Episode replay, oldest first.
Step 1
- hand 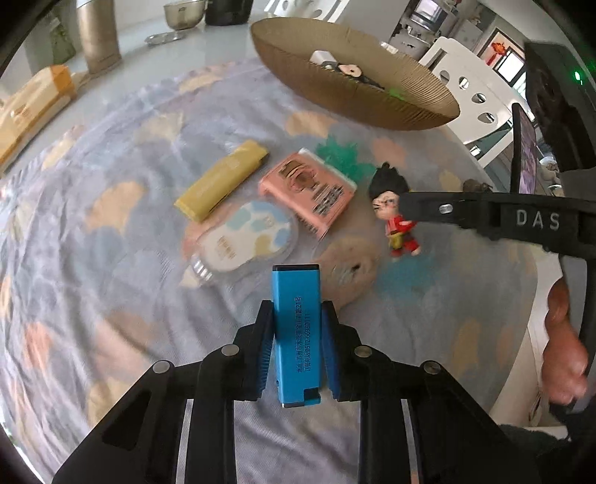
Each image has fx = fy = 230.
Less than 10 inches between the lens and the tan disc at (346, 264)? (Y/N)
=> Y
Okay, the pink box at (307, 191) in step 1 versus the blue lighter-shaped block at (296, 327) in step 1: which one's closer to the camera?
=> the blue lighter-shaped block
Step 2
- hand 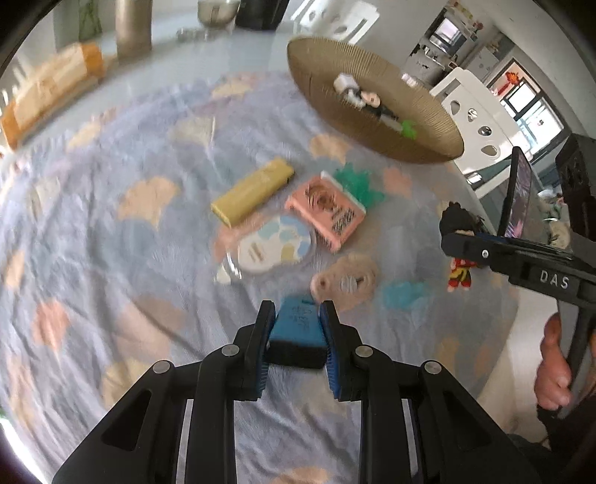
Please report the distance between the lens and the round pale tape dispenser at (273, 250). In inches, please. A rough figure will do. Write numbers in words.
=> six inches
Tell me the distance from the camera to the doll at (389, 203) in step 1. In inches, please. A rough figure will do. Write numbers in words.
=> five inches
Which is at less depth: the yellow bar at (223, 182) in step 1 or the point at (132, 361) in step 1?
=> the point at (132, 361) in step 1
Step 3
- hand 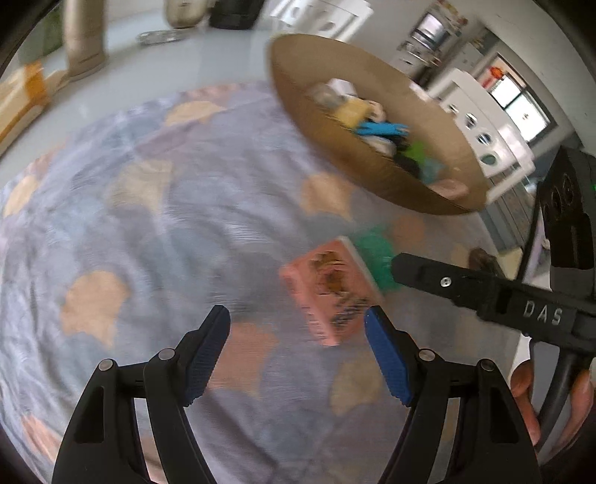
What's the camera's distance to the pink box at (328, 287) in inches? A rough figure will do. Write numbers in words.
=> five inches
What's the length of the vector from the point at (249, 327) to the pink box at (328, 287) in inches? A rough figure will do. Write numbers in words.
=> two inches
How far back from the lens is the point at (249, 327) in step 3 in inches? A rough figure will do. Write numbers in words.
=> five inches
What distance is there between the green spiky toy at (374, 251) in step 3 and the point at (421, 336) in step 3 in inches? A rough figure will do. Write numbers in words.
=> three inches
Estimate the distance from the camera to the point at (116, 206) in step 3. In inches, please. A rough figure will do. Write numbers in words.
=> five inches
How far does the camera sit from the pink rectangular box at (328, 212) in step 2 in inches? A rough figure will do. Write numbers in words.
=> seven inches
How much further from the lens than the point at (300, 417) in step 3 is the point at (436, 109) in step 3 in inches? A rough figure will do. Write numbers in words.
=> five inches
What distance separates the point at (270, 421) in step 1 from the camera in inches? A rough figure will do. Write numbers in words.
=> four inches
